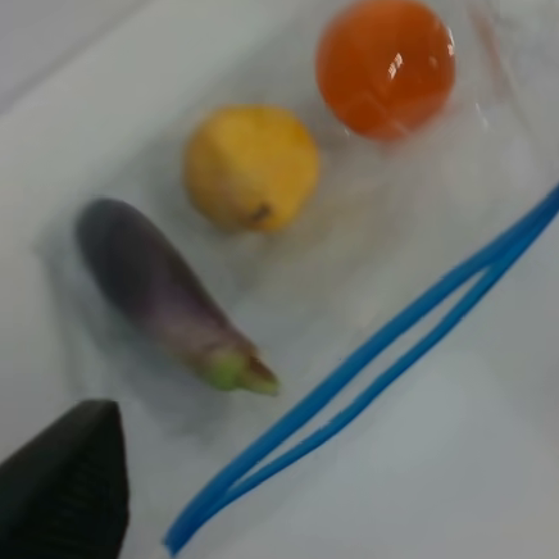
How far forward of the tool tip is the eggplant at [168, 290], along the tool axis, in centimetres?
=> 24.9 centimetres more.
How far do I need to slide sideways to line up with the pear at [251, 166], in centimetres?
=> Around 5.0 centimetres left.
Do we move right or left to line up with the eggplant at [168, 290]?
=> My answer: left.
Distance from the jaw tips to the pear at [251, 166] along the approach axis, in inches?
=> Approx. 10.8 inches.
